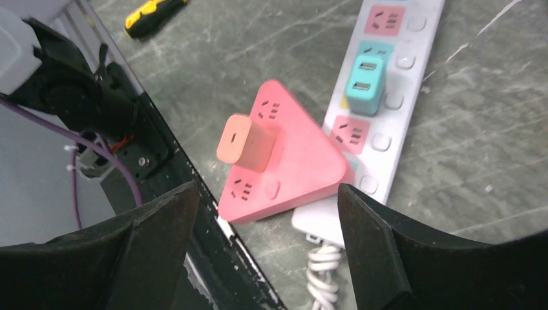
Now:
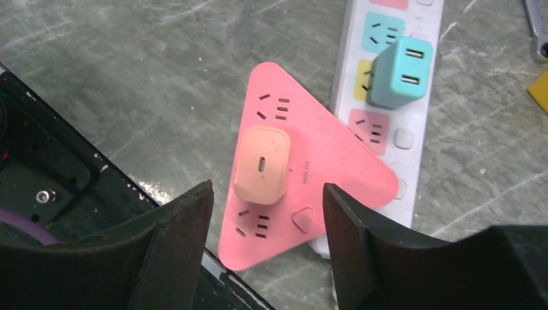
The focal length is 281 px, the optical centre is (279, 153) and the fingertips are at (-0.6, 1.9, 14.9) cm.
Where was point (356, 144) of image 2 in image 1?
[318, 136]
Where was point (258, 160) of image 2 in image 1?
[232, 135]
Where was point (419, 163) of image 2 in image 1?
[394, 165]
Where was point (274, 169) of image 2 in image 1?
[239, 141]
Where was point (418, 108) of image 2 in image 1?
[398, 116]
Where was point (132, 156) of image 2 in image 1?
[193, 145]
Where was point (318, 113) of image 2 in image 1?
[296, 114]
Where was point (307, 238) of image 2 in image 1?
[272, 204]
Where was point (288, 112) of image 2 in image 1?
[277, 113]
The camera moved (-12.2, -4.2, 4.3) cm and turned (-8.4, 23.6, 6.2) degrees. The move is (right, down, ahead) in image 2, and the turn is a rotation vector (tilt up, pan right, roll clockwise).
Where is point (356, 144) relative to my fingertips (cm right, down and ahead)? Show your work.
Match in image 1: (318, 136)
Lens distortion: small
Corrected for the turn = (318, 136) rotated by (8.4, -23.6, -6.2) degrees = (195, 94)
Shift in x = 195 - 356 = -161 px
Pixels from centre = 195 - 279 = -84 px
Depth = (focal length * move right - pixels from centre * move ahead) / shift = (281 * (-12.2) - (-84) * 4.3) / (-161) = (-3428.2 - (-361.2)) / (-161) = -3067 / (-161) = 19.0 cm
Right of the camera = (x - centre x) * depth / focal length = (356 - 279) * 19.0 / 281 = 5.2 cm
Down from the camera = (y - centre y) * depth / focal length = (144 - 153) * 19.0 / 281 = -0.6 cm
From the fingertips = (right, down, depth) - fingertips = (5.2, -0.6, 19.0) - (-0.6, 1.9, 14.9) = (5.8, -2.5, 4.1) cm
If I closed now, would that point be between the fingertips? no
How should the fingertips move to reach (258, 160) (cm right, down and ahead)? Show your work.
Match in image 1: (232, 135)
Lens distortion: small
Corrected for the turn = (232, 135) rotated by (8.4, -23.6, -6.2) degrees = (88, 99)
Shift in x = 88 - 258 = -170 px
Pixels from centre = 88 - 279 = -191 px
Depth = (focal length * move right - pixels from centre * move ahead) / shift = (281 * (-12.2) - (-191) * 4.3) / (-170) = (-3428.2 - (-821.3)) / (-170) = -2606.9 / (-170) = 15.3 cm
Right of the camera = (x - centre x) * depth / focal length = (258 - 279) * 15.3 / 281 = -1.1 cm
Down from the camera = (y - centre y) * depth / focal length = (160 - 153) * 15.3 / 281 = 0.4 cm
From the fingertips = (right, down, depth) - fingertips = (-1.1, 0.4, 15.3) - (-0.6, 1.9, 14.9) = (-0.5, -1.5, 0.4) cm
If I closed now, would that point be between the fingertips? maybe
